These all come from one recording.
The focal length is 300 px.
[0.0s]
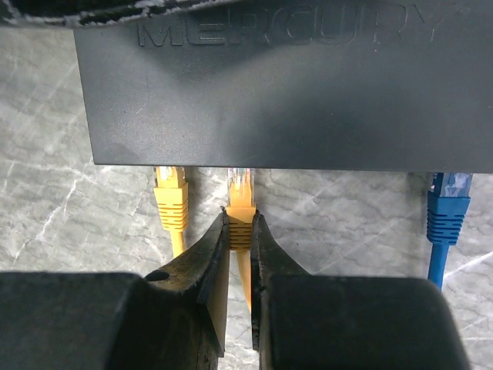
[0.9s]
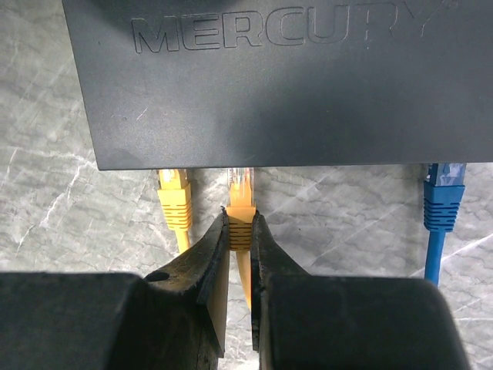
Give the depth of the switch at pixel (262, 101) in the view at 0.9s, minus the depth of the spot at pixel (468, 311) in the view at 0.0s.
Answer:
-4.6 centimetres
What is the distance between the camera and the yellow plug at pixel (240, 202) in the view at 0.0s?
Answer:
Roughly 13.7 centimetres
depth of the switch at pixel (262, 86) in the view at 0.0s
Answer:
Roughly 10.7 centimetres
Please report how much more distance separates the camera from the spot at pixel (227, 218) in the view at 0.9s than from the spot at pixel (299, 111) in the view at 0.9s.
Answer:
Roughly 2.4 centimetres
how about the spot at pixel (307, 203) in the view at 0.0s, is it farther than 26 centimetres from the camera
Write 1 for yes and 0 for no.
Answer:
0
